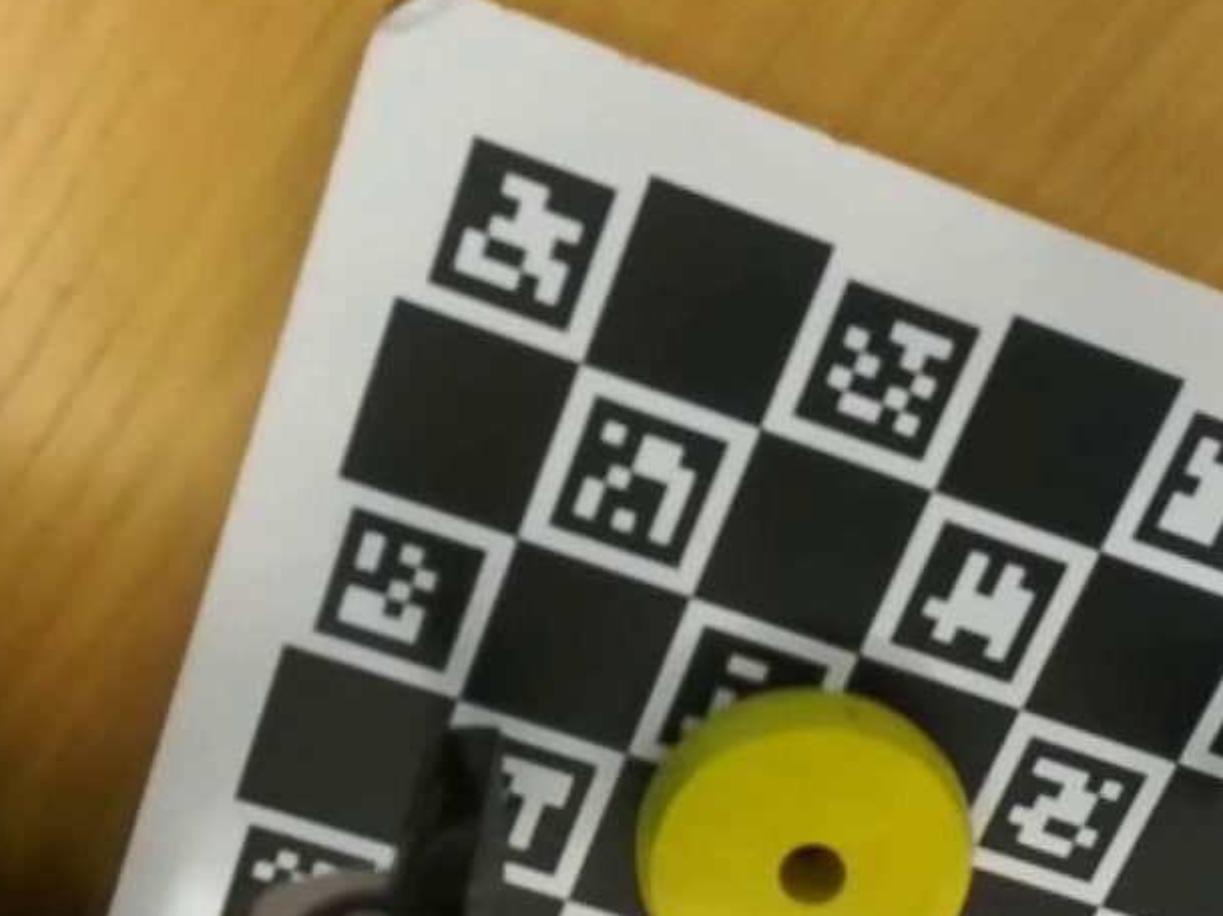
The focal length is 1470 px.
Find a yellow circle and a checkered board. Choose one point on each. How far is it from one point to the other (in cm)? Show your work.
Yellow circle: pixel (802, 822), depth: about 15.9 cm
Checkered board: pixel (740, 424), depth: about 15.5 cm
Offset across the image: about 4.3 cm
Depth offset = 15.9 - 15.5 = 0.4 cm
Total distance = sqrt(offset across the image^2 + depth offset^2) = sqrt(4.3^2 + 0.4^2) = 4.3 cm
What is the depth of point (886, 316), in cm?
15.2
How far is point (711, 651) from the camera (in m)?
0.16
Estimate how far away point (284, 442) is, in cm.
15.4
